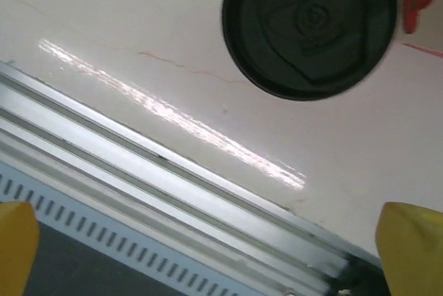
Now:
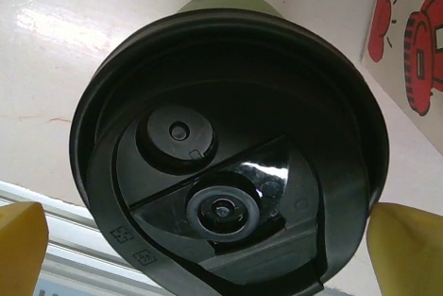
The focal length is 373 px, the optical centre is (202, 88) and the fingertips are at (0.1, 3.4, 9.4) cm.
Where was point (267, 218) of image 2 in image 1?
[335, 23]
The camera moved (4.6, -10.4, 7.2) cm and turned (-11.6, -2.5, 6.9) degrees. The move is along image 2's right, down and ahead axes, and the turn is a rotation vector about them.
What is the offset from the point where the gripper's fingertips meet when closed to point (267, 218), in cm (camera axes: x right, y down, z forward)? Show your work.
Match in image 1: (335, 23)
Lens distortion: small
Corrected for the turn = (335, 23) rotated by (11.6, 2.5, -6.9) degrees = (349, -79)
Parallax in y = -79 - 218 = -297 px
Pixels from centre = -79 - 88 = -167 px
Depth = (focal length * move down - pixels from centre * move ahead) / parallax = (373 * (-10.4) - (-167) * 7.2) / (-297) = (-3879.2 - (-1202.4)) / (-297) = -2676.8 / (-297) = 9.0 cm
Right of the camera = (x - centre x) * depth / focal length = (267 - 202) * 9.0 / 373 = 1.6 cm
Down from the camera = (y - centre y) * depth / focal length = (218 - 88) * 9.0 / 373 = 3.1 cm
Offset = (right, down, depth) - fingertips = (1.6, 3.1, 9.0) - (0.1, 3.4, 9.4) = (1.5, -0.3, -0.4) cm
Between the fingers? yes
